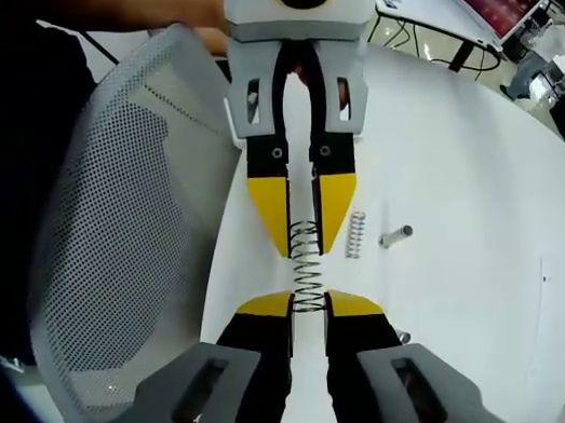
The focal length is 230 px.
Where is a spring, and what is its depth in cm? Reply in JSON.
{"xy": [355, 229], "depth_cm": 25.3}
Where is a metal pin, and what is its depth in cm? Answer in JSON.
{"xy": [404, 232], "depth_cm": 19.5}
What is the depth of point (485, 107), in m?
0.377
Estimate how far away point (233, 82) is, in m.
0.111
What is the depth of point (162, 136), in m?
0.200
